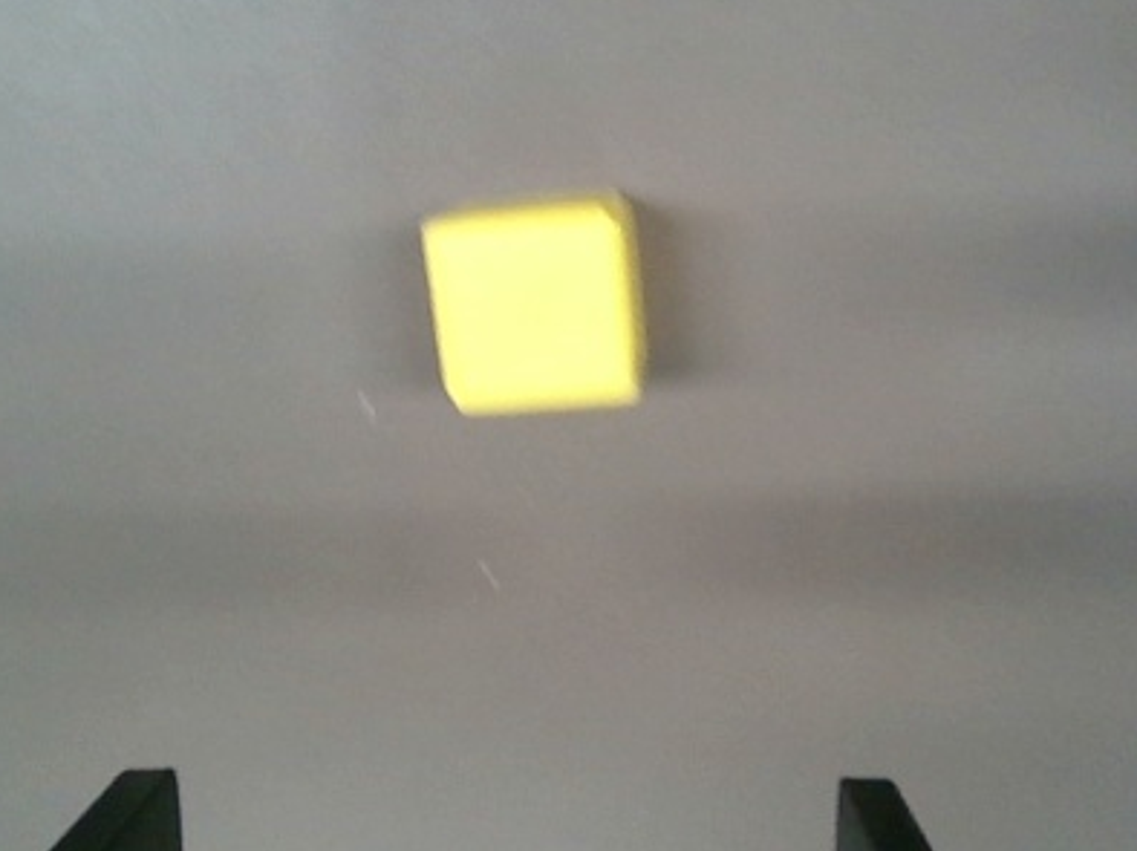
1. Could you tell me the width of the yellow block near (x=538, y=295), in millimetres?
53
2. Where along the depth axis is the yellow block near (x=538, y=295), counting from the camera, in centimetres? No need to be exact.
29
